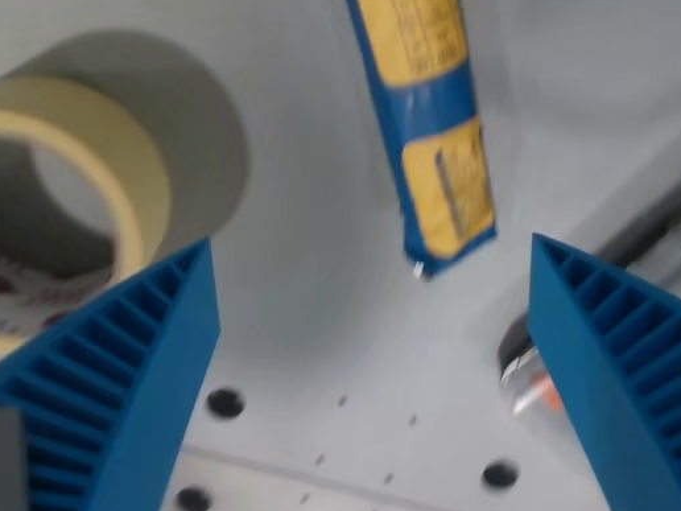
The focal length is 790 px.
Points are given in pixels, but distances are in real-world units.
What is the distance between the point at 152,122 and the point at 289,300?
0.316 feet

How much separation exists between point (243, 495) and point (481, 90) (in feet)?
0.76

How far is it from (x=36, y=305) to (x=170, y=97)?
0.10 metres

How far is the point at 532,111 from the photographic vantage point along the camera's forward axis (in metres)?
0.32

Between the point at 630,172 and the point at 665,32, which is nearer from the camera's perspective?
the point at 665,32

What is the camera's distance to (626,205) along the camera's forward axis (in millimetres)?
334

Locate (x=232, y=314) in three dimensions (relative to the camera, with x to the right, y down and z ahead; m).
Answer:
(-0.048, 0.027, 0.361)

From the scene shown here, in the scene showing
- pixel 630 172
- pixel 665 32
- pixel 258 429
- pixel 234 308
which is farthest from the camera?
pixel 258 429

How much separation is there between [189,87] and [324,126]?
0.180ft

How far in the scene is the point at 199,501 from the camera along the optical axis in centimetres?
40.7

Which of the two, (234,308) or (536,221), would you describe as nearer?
(536,221)

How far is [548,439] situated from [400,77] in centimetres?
20.0

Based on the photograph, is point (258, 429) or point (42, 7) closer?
point (42, 7)

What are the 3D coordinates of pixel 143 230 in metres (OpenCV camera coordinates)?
(-0.072, -0.009, 0.298)

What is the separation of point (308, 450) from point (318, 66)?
187 millimetres

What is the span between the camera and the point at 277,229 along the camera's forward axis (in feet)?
1.12

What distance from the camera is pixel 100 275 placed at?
34.9 cm

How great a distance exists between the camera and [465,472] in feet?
1.30

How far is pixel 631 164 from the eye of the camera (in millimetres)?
326

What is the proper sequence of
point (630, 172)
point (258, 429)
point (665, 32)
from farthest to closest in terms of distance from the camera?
point (258, 429), point (630, 172), point (665, 32)

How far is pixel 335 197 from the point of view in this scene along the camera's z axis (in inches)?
13.23

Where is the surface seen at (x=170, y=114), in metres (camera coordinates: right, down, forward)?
(-0.068, -0.057, 0.323)

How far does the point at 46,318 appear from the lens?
1.058 feet
